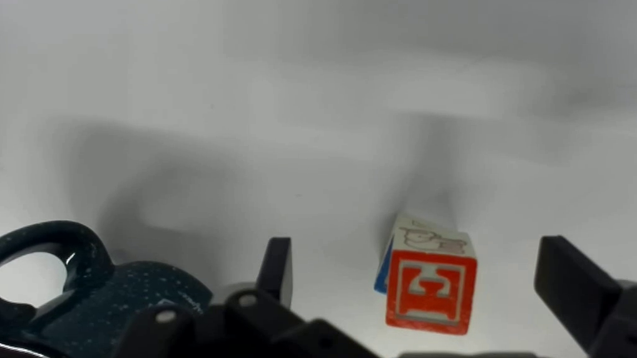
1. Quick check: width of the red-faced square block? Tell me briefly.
About 1.2 inches.
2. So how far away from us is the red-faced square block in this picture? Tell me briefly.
6.4 inches, roughly.
